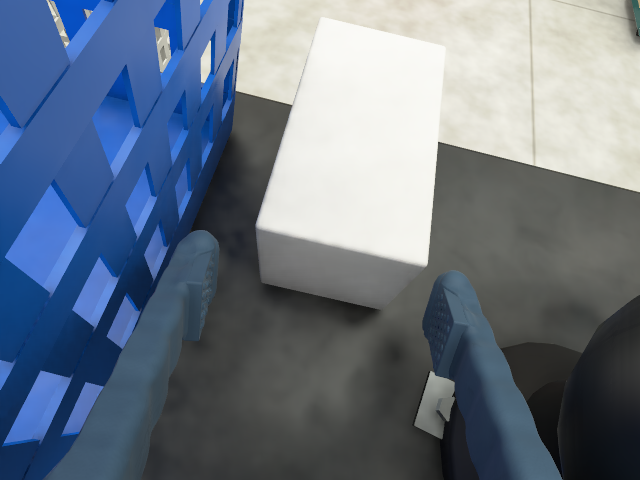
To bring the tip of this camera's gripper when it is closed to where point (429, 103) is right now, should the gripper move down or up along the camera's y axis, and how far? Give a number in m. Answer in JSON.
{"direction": "up", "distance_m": 0.086}

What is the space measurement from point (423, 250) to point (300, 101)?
3.48 inches

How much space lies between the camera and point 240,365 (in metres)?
0.195

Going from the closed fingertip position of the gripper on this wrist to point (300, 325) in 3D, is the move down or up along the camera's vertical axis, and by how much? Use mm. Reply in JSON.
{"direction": "down", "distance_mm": 26}

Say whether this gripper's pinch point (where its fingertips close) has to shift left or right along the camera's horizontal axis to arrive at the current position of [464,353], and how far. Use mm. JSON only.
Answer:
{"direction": "right", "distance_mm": 49}

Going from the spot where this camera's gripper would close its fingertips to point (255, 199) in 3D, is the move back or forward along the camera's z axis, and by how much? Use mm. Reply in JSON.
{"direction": "forward", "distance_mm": 59}

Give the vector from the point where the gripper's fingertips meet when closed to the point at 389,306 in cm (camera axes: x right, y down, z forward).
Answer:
(3.7, 1.7, 4.0)

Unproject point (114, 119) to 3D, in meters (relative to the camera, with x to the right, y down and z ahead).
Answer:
(-0.128, -0.075, 0.242)

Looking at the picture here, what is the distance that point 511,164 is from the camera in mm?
268

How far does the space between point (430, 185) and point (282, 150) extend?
0.066m

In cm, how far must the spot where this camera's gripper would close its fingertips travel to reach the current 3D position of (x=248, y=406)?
7.2

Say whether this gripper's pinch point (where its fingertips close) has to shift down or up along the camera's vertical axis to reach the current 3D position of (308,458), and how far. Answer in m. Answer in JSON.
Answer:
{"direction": "down", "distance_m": 0.082}

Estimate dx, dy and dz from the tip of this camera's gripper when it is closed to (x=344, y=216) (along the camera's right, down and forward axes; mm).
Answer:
(8, -29, -19)

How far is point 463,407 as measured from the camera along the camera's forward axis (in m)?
0.126

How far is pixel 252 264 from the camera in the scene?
217mm

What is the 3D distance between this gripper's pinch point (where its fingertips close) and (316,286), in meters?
0.024

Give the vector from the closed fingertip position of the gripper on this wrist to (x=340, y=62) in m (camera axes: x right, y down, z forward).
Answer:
(0.008, -0.108, 0.017)

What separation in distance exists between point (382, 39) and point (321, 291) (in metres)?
0.136

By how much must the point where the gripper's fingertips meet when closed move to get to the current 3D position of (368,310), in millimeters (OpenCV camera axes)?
(25, 19, 38)

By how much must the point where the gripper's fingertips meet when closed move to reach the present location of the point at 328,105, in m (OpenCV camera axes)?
(0.002, -0.082, 0.004)
